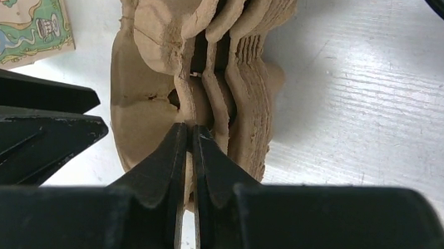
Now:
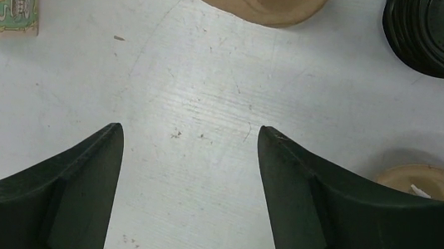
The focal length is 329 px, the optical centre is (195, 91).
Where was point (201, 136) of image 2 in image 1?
hidden
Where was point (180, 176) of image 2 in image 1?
hidden
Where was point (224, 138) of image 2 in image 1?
hidden
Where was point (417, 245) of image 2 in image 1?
on the gripper
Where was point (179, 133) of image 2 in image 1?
hidden
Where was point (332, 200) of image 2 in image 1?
on the gripper
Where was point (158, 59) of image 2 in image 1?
hidden
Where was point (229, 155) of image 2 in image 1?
hidden
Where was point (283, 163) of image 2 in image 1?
on the gripper
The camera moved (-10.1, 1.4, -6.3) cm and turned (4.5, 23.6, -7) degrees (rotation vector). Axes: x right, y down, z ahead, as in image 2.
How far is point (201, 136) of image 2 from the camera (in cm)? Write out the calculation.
Match in image 1: hidden, so can't triangulate
Depth ~ 32.2 cm
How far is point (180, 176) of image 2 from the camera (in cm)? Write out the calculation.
Match in image 1: hidden, so can't triangulate
Depth ~ 33.9 cm
